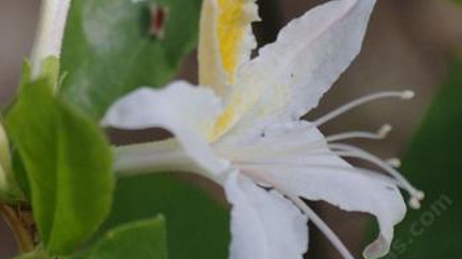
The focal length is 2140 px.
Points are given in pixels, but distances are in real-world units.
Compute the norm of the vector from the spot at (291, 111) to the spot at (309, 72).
0.6 centimetres
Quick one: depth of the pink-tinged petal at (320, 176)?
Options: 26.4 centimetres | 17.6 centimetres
26.4 centimetres
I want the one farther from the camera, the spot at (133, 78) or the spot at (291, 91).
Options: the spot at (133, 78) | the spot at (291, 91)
the spot at (133, 78)
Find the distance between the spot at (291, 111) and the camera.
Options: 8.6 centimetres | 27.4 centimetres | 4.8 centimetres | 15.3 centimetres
27.4 centimetres
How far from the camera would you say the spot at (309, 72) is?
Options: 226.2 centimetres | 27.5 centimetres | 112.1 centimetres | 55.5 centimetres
27.5 centimetres
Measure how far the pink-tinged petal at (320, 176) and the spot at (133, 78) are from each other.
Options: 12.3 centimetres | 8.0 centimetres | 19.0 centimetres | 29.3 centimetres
8.0 centimetres
